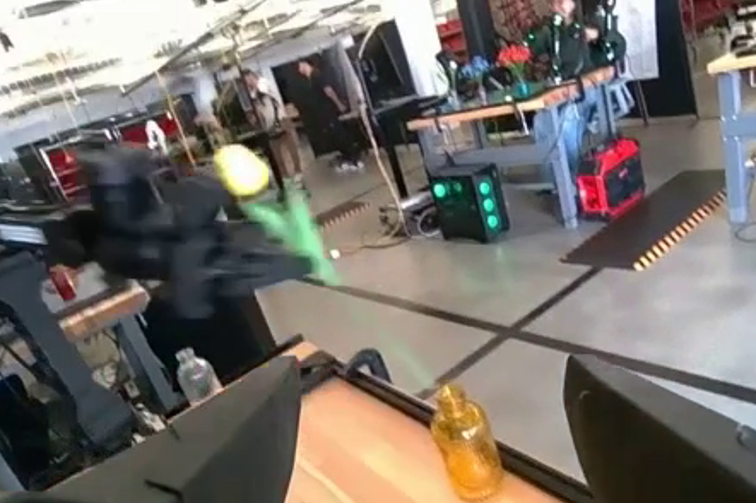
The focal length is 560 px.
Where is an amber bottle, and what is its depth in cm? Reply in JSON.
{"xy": [459, 428], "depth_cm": 60.1}
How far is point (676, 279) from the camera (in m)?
2.629
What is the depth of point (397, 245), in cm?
442.1
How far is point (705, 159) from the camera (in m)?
3.920
